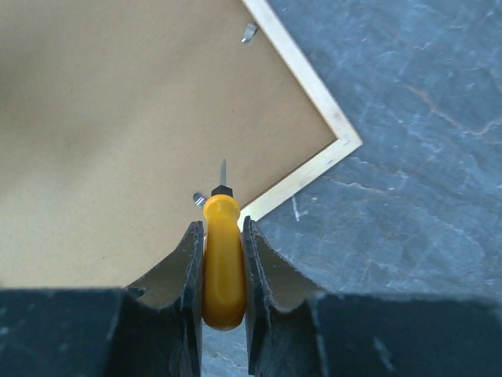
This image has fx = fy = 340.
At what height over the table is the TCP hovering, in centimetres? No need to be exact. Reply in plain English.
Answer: The tips are 14 cm up.
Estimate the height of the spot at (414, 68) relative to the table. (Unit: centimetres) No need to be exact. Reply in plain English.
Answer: Its height is 0 cm.
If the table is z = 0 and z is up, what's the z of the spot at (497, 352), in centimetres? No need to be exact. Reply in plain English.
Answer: Its height is 26 cm.
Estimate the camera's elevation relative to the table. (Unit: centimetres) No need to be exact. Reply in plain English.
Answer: The camera is at 29 cm.
